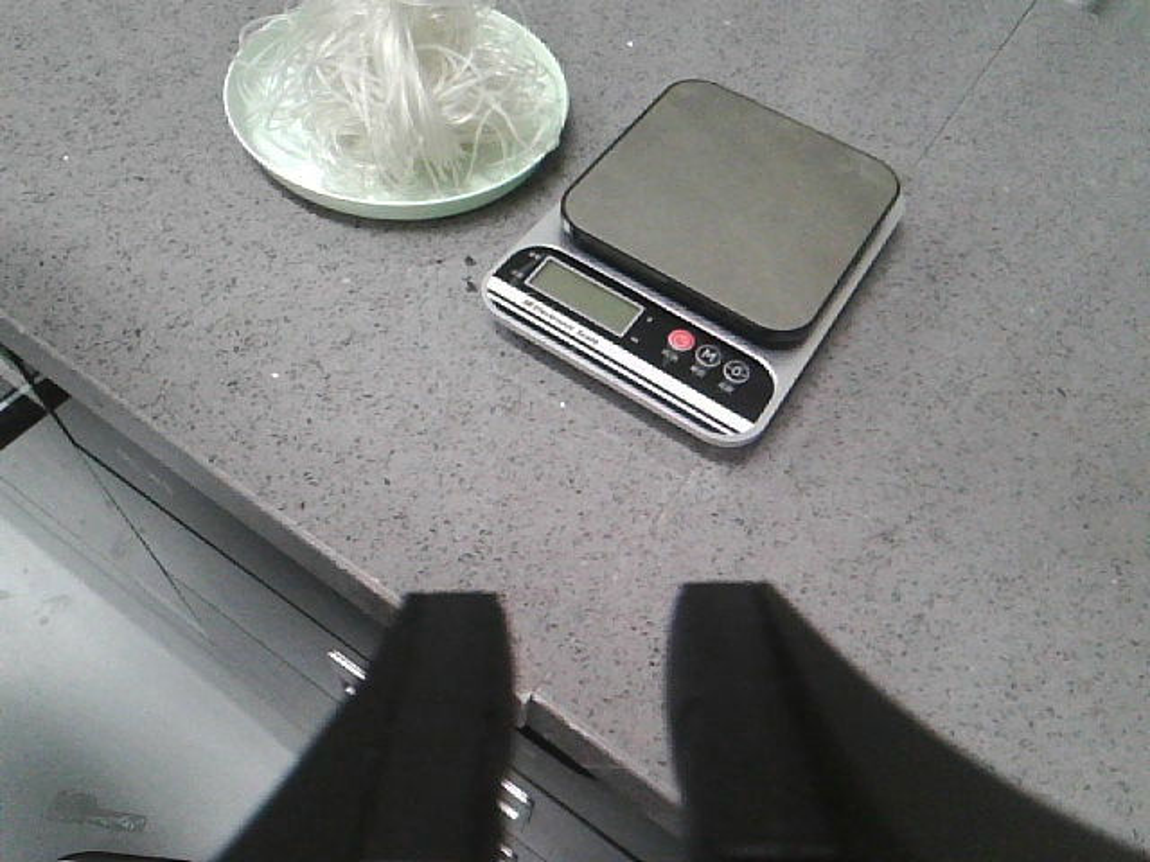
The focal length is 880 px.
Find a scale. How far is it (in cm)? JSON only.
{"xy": [696, 264], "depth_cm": 41.2}
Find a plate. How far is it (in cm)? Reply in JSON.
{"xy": [281, 151], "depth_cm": 46.2}
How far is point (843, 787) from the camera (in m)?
0.078
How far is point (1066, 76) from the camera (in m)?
0.593
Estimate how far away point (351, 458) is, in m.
0.378
